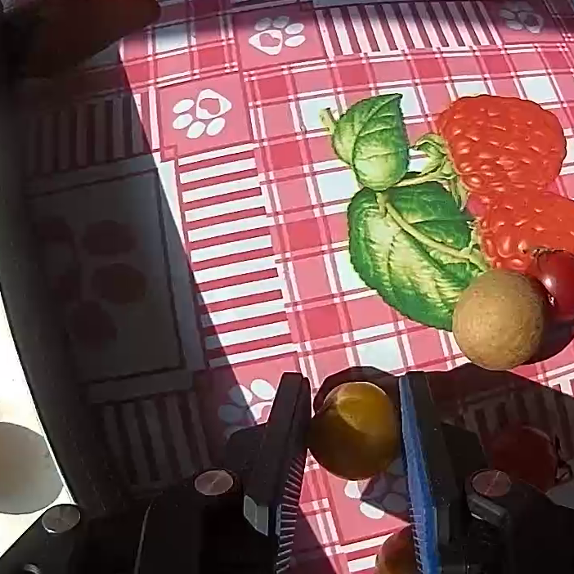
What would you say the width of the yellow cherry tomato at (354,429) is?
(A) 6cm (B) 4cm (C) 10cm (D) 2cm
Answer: D
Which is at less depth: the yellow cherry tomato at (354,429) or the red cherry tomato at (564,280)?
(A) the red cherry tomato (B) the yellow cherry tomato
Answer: B
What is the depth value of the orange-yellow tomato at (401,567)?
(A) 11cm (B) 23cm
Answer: A
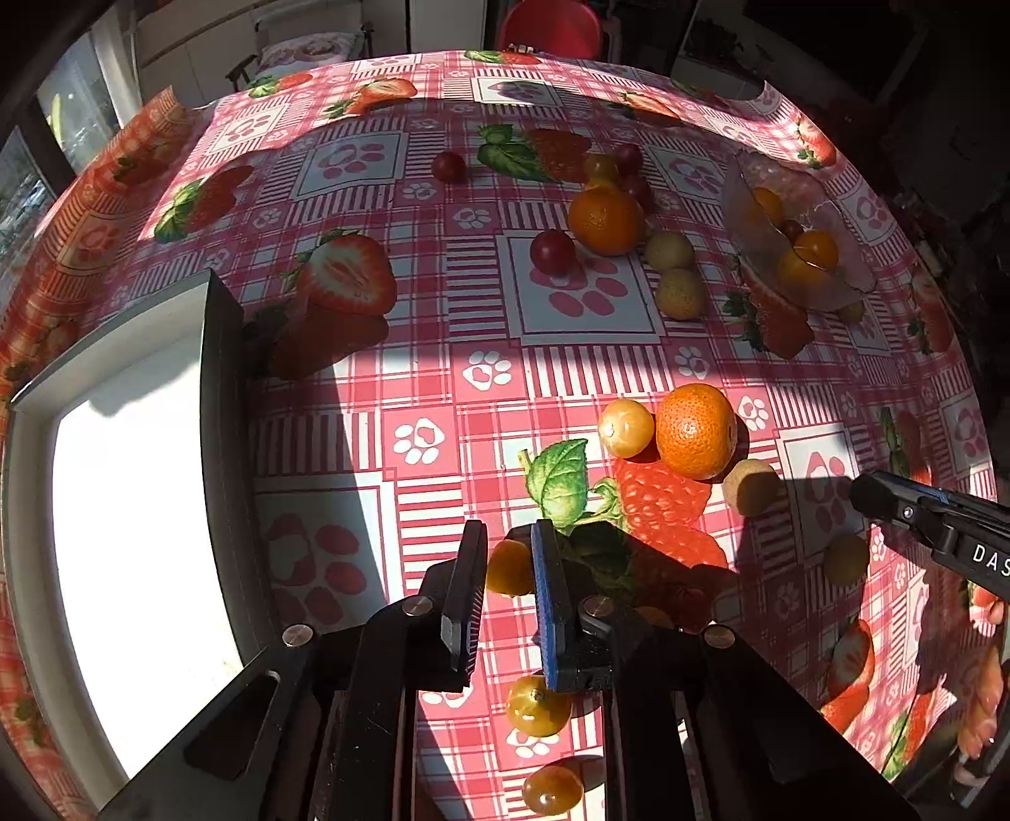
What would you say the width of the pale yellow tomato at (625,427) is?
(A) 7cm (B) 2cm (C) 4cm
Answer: B
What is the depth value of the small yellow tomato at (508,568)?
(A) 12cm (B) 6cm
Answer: A
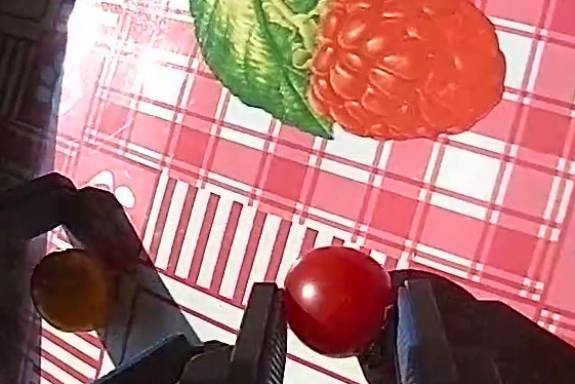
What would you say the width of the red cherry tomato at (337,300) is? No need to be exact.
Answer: 2cm
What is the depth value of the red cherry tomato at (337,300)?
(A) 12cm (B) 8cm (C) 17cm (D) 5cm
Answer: A
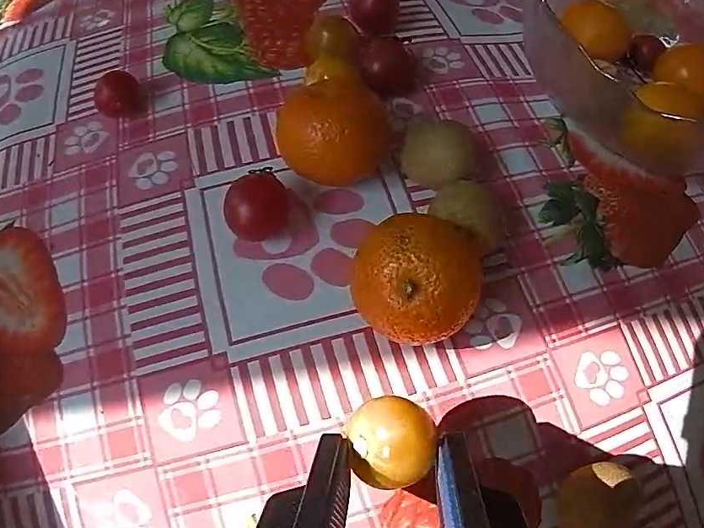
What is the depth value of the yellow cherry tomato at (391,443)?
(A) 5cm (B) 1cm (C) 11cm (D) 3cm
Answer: C
